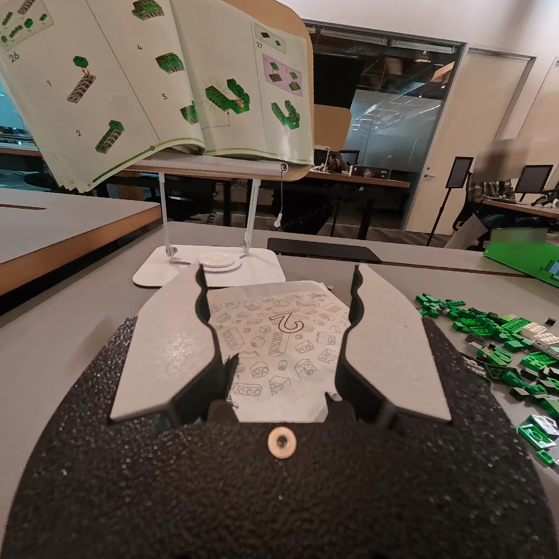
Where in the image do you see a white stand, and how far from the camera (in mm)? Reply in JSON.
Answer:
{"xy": [151, 272], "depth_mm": 358}

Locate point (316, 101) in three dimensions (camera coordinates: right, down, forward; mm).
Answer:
(220, -1055, 1388)

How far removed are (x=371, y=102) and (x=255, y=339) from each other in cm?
420.8

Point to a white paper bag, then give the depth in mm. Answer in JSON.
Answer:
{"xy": [281, 348], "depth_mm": 214}

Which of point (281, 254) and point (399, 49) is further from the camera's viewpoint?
point (399, 49)

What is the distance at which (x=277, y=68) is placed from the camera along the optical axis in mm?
340

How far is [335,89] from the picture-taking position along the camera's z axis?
133.6cm

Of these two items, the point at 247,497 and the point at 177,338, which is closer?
the point at 247,497

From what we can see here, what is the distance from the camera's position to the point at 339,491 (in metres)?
0.04

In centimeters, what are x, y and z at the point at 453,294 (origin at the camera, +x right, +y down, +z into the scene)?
(30.1, 2.6, 40.6)

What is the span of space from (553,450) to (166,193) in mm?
2737

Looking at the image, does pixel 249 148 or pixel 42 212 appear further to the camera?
pixel 42 212

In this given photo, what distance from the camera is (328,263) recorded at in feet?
1.56

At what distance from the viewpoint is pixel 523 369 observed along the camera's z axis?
0.25 metres

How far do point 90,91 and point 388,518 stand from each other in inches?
13.85

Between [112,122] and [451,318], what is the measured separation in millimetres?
470

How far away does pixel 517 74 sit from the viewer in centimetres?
314.9

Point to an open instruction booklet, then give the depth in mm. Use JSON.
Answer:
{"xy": [151, 75], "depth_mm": 235}

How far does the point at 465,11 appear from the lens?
281.9cm

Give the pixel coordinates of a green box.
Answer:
(526, 257)

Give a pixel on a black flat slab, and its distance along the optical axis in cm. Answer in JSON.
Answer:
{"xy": [320, 249], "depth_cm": 54.5}

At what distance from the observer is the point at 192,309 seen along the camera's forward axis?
91 millimetres
